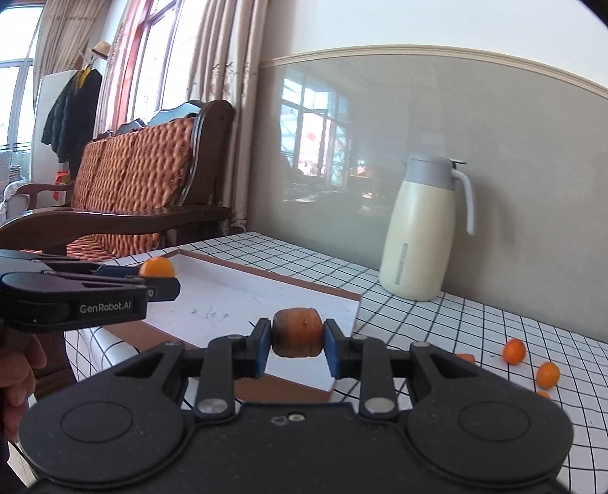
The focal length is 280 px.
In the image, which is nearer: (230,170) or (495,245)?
(495,245)

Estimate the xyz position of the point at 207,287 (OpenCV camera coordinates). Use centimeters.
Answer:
(-15.2, 4.9, 46.2)

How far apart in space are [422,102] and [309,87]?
330mm

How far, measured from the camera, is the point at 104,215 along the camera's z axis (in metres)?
0.527

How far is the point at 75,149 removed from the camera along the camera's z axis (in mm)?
1676

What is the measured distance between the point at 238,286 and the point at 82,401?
0.422 metres

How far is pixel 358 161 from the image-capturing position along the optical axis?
67.3 centimetres

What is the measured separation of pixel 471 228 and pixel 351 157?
363 millimetres

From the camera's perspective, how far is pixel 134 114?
1698mm

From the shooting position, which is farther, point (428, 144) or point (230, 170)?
point (230, 170)

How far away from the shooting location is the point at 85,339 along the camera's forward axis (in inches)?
11.95

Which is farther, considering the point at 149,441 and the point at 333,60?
the point at 333,60

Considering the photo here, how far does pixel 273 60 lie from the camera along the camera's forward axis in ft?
2.464

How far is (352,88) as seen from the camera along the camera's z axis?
2.097 feet

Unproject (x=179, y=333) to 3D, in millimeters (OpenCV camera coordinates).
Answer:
(-151, 97, 335)

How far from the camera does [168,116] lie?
0.915 metres

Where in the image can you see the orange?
[157,267]

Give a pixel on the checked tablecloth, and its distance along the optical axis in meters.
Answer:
[456,323], 0.434 meters

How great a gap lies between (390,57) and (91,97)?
2.343 meters
